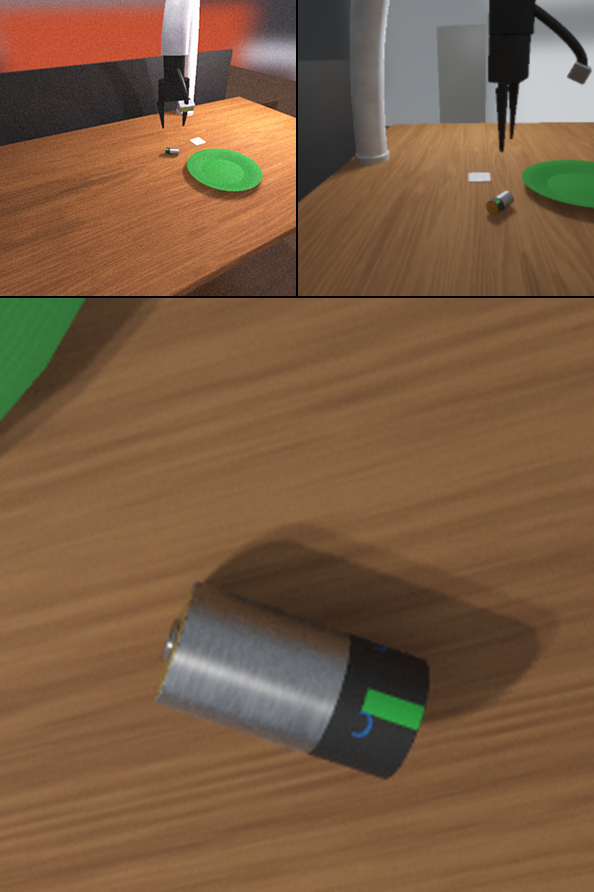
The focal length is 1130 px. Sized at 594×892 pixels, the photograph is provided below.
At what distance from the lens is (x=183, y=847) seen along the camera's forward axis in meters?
0.26

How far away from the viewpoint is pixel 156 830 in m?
0.26

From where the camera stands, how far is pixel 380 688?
0.22 metres

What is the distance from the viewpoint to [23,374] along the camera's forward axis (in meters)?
0.20
